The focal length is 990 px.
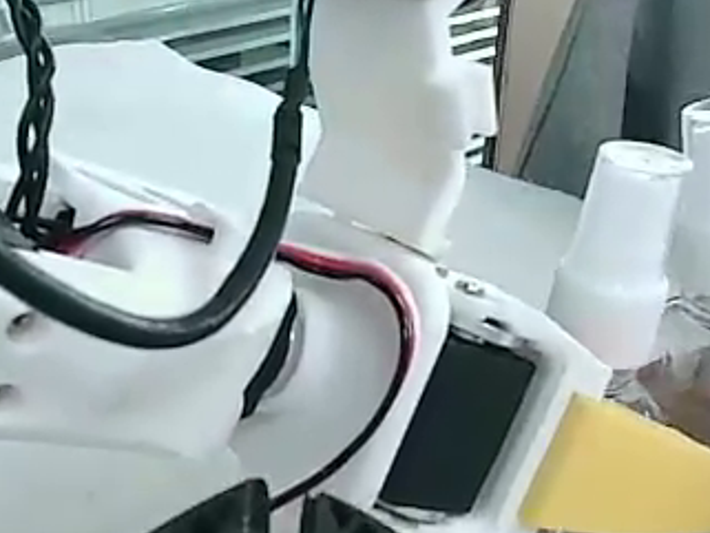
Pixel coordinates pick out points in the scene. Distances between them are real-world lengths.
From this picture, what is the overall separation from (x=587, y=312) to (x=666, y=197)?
2.8cm

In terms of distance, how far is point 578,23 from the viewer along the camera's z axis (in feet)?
1.998

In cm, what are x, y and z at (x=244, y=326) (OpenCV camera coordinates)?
(-1.6, 0.8, 14.0)

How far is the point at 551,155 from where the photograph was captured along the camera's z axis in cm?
64.8

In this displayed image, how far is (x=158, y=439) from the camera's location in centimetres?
14.1

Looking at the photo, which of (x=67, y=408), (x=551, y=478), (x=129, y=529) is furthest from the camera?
(x=129, y=529)

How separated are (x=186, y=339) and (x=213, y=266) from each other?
2.9cm

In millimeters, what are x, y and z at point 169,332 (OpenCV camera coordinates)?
(-23, 8, 122)

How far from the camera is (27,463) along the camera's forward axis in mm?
349

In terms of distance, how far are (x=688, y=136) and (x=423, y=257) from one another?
0.103 metres

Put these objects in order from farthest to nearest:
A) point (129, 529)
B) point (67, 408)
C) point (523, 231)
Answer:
point (523, 231), point (129, 529), point (67, 408)

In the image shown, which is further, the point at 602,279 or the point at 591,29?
the point at 591,29

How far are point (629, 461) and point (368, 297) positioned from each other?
6.7 centimetres

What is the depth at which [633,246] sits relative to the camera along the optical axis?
0.207m

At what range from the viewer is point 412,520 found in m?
0.171

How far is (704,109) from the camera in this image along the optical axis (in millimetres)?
237

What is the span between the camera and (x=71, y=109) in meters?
0.678

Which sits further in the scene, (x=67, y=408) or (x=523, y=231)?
(x=523, y=231)

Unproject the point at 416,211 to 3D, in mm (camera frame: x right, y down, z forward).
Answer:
(10, -9, 166)

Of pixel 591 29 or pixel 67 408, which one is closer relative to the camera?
pixel 67 408

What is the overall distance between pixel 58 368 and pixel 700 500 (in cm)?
14.4

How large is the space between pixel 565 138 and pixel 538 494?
19.16 inches

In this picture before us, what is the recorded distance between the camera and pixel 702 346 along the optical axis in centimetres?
25.4
